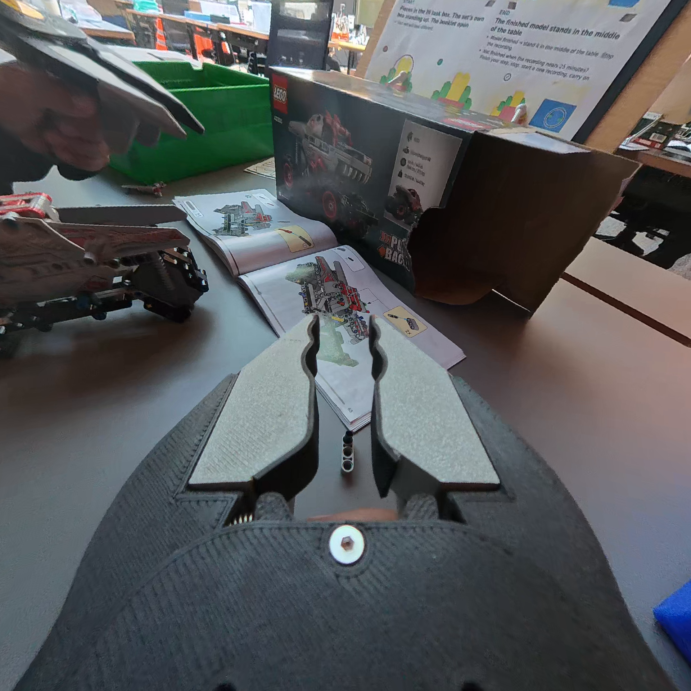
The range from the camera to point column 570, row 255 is 244mm.
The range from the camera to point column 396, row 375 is 95mm.
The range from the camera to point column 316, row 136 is 305mm.
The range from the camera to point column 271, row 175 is 483mm.
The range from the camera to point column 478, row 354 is 255mm.
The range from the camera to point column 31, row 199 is 170mm.
